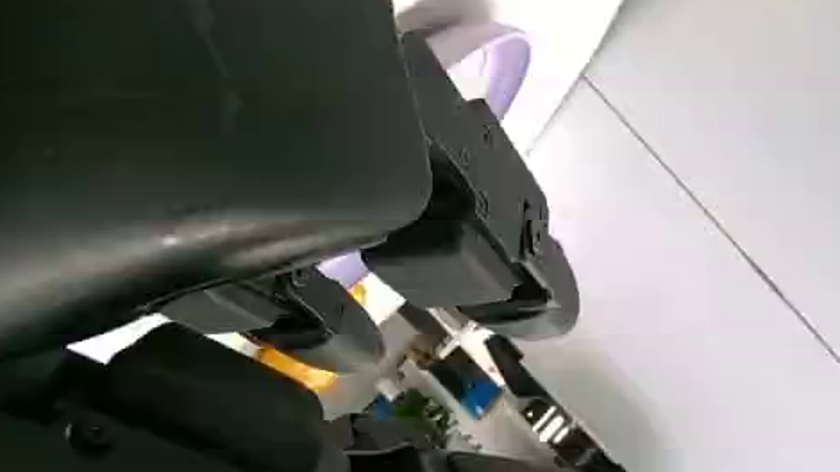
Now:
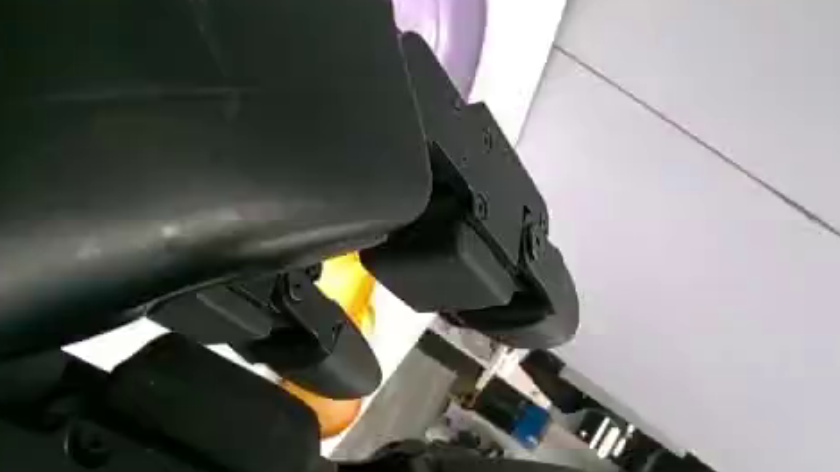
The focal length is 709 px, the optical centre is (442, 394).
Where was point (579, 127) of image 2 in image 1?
[588, 154]
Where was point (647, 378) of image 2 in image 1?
[599, 392]
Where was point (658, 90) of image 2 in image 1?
[666, 141]
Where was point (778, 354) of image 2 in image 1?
[718, 399]
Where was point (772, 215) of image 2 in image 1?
[740, 277]
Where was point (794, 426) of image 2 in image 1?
[718, 464]
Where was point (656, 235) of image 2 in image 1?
[635, 268]
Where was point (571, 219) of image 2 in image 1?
[562, 233]
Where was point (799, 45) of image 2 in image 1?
[796, 137]
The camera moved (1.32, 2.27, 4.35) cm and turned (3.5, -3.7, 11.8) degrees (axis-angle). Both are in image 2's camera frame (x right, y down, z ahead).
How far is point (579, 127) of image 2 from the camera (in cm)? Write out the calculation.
In image 1: (588, 154)
Lens distortion: small
Without the rotation = (588, 154) rotated by (-3.5, 3.7, -11.8) degrees = (585, 169)
Shift in y = 169 - 127 = 42 px
Pixels from centre = 169 - 394 = -225 px
Depth = (focal length · move down - pixels from centre · move ahead) / shift = (709 · 2.27 - (-225) · 4.35) / 42 = (1609.43 - (-978.75)) / 42 = 2588.18 / 42 = 61.6 cm
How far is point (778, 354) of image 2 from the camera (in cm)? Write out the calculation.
In image 1: (718, 399)
Lens distortion: small
Without the rotation = (718, 399) rotated by (-3.5, 3.7, -11.8) degrees = (771, 380)
Shift in y = 380 - 354 = 26 px
Pixels from centre = 380 - 394 = -14 px
Depth = (focal length · move down - pixels from centre · move ahead) / shift = (709 · 2.27 - (-14) · 4.35) / 26 = (1609.43 - (-60.9)) / 26 = 1670.33 / 26 = 64.2 cm
